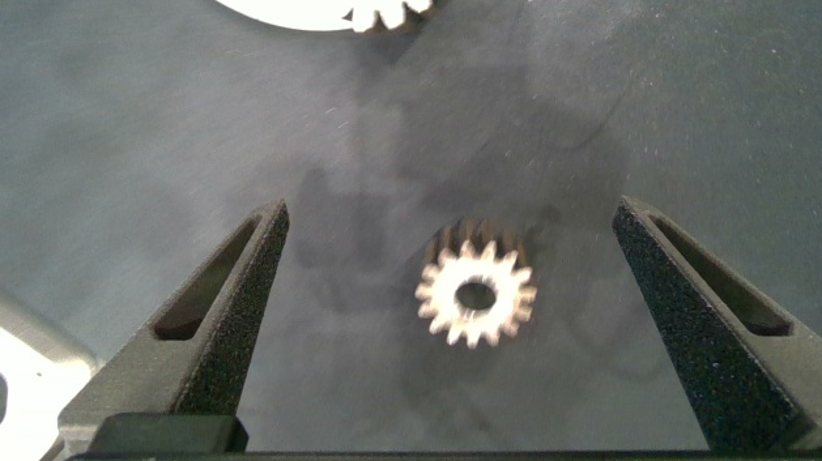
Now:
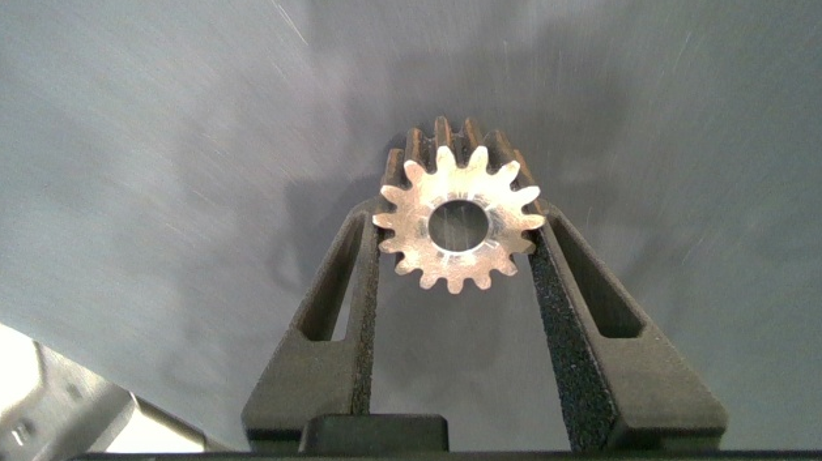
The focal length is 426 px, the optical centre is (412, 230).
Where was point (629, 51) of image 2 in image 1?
[608, 140]
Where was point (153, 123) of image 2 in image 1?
[216, 188]
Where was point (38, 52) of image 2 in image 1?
[133, 133]
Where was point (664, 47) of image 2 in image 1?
[637, 137]
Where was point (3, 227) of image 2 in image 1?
[84, 269]
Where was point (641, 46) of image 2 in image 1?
[617, 136]
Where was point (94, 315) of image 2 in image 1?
hidden
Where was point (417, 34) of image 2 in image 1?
[434, 124]
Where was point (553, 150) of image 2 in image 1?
[547, 217]
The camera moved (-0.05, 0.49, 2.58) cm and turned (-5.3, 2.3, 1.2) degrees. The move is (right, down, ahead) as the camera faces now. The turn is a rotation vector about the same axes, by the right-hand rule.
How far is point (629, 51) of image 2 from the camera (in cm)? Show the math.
In image 1: (608, 140)
Lens distortion: small
With the camera's turn undone = (608, 140) rotated by (5.3, -2.3, -1.2) degrees = (590, 96)
Shift in y = 96 - 51 = 45 px
Pixels from centre = 96 - 230 = -134 px
Depth = (focal length * move down - pixels from centre * move ahead) / shift = (426 * 0.49 - (-134) * 2.58) / 45 = (208.74 - (-345.72)) / 45 = 554.46 / 45 = 12.3 cm
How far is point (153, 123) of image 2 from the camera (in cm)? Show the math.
In image 1: (216, 188)
Lens distortion: small
With the camera's turn undone = (216, 188) rotated by (5.3, -2.3, -1.2) degrees = (191, 151)
Shift in x = 191 - 153 = 38 px
Pixels from centre = 191 - 412 = -221 px
Depth = (focal length * move right - pixels from centre * move ahead) / shift = (426 * (-0.05) - (-221) * 2.58) / 38 = (-21.3 - (-570.18)) / 38 = 548.88 / 38 = 14.4 cm
